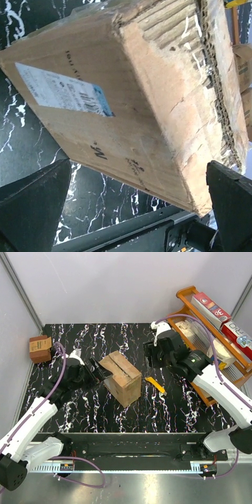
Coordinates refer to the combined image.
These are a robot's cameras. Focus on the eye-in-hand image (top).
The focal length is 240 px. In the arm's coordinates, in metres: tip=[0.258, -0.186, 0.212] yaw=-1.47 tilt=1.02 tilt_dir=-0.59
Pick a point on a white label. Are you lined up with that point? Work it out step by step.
White label: pixel (63, 89)
Going straight down, the gripper lands at: (20, 131)
Gap right in the image ≈ -0.005 m (measured parallel to the ground, though from here the point appears right of the landing spot)
Gap up in the image ≈ 0.048 m
Image right, in the arm's axes = (cos(yaw), sin(yaw)) = (cos(-1.47), sin(-1.47)) = (0.101, -0.995)
Image up, in the arm's axes = (-sin(yaw), cos(yaw)) = (0.995, 0.101)
Move = gap right × image right + gap up × image up = -0.005 × (0.101, -0.995) + 0.048 × (0.995, 0.101) = (0.047, 0.010) m
Target = tip + move = (0.258, -0.186) + (0.047, 0.010) = (0.305, -0.176) m
Distance to move = √(0.047² + 0.010²) = 0.048 m
Lined up (within 0.02 m)? 0.048 ≥ 0.02, so no
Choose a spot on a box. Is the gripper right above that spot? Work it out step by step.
Box: pixel (128, 89)
Going straight down, the gripper lands at: (20, 131)
Gap right in the image ≈ -0.007 m (measured parallel to the ground, though from here the point appears right of the landing spot)
Gap up in the image ≈ 0.046 m
Image right, in the arm's axes = (cos(yaw), sin(yaw)) = (cos(-1.47), sin(-1.47)) = (0.101, -0.995)
Image up, in the arm's axes = (-sin(yaw), cos(yaw)) = (0.995, 0.101)
Move = gap right × image right + gap up × image up = -0.007 × (0.101, -0.995) + 0.046 × (0.995, 0.101) = (0.045, 0.012) m
Target = tip + move = (0.258, -0.186) + (0.045, 0.012) = (0.303, -0.174) m
Distance to move = √(0.045² + 0.012²) = 0.047 m
Lined up (within 0.02 m)? 0.047 ≥ 0.02, so no
